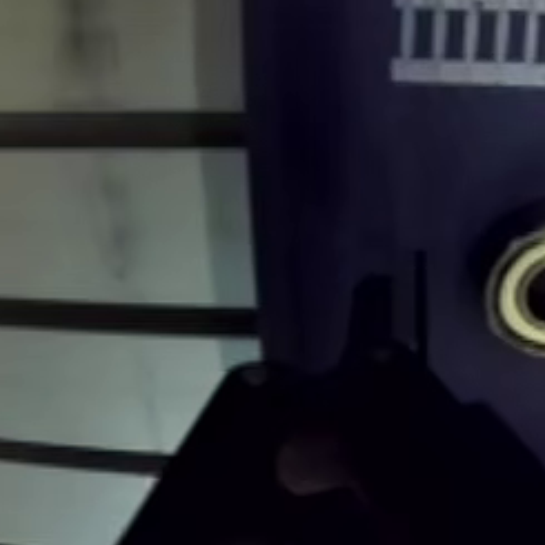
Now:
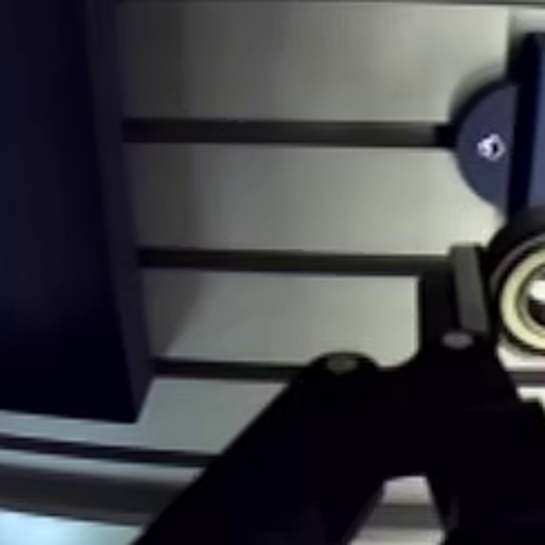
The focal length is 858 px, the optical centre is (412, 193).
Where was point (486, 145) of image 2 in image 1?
out of view
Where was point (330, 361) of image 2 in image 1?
on the gripper
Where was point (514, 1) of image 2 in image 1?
out of view
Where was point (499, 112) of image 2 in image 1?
out of view
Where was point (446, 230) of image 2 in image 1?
out of view
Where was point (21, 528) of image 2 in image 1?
out of view
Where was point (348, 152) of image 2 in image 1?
out of view
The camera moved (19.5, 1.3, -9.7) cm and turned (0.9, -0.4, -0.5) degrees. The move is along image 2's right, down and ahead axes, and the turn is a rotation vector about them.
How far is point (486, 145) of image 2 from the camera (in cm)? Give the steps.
Same point in image 1: out of view, so can't triangulate
Estimated depth: about 27.8 cm
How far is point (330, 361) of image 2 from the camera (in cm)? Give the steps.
Same point in image 1: it moves with the camera, so can't triangulate
Estimated depth: about 12.9 cm
